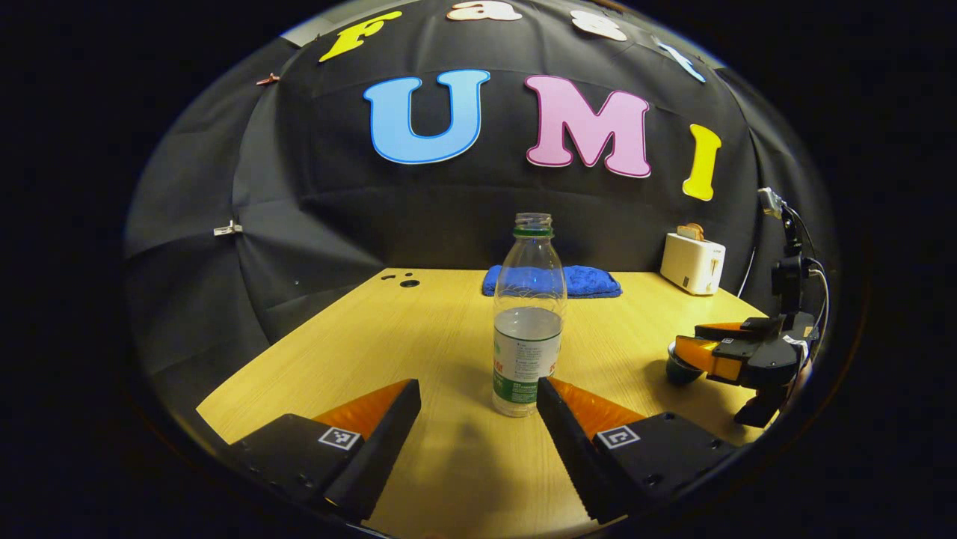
To pick up the bottle at <529, 285>, how wide is it across, in centimetres? Return JSON.

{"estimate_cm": 5.3}

I'd like the distance from the camera to the bottle at <529, 285>. (in centimetres) Return JSON.

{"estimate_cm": 15.3}

